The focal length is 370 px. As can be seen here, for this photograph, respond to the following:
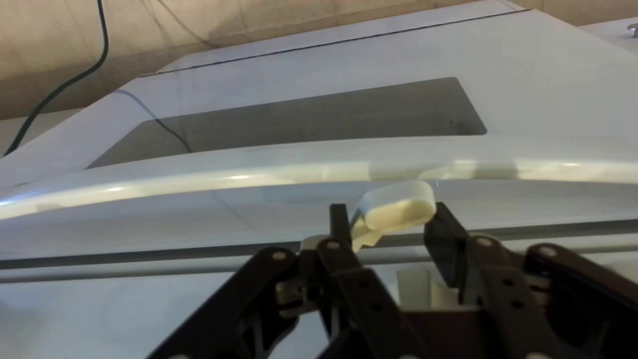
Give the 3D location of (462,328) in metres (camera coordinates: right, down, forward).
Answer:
(0.035, 0.036, 0.089)

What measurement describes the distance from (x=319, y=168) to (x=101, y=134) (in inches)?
15.78

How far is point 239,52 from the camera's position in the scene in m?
0.77

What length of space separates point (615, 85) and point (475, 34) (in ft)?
0.86

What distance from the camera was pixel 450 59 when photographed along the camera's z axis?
475 millimetres

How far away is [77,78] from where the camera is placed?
0.74 meters

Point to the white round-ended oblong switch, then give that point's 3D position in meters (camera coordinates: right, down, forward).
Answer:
[398, 205], at (0.033, 0.010, 0.157)

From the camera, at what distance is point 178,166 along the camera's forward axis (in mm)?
231

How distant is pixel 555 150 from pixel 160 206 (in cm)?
27.9

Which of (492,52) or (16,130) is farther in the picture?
(16,130)

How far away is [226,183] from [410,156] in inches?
4.26

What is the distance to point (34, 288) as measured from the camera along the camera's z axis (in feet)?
0.75

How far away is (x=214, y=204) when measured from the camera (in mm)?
288

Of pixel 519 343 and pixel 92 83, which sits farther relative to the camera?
pixel 92 83

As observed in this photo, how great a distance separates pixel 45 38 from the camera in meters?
1.03

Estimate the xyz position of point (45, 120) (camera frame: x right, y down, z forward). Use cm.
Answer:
(-69.4, -15.3, 92.0)

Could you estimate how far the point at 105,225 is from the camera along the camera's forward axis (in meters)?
0.29

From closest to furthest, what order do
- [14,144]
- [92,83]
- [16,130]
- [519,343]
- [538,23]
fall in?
1. [519,343]
2. [538,23]
3. [14,144]
4. [16,130]
5. [92,83]
